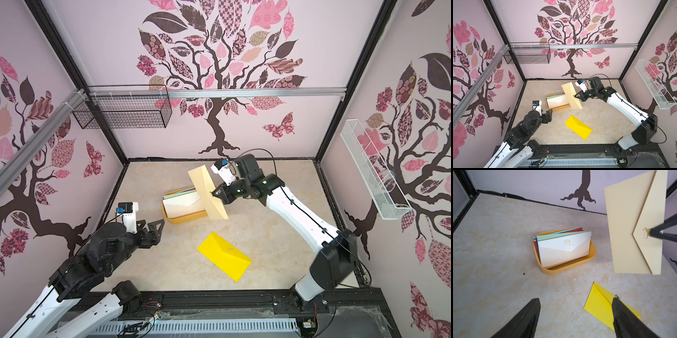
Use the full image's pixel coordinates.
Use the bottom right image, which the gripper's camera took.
The distance from the cream envelope located at (565, 254) to the red envelope located at (576, 230) is 0.123 m.
Given pixel (519, 314) and the pale green envelope located at (559, 236), the farther one from the lens is the pale green envelope located at (559, 236).
Looking at the cream envelope located at (565, 254) and pixel (631, 193), the camera sits closer to pixel (631, 193).
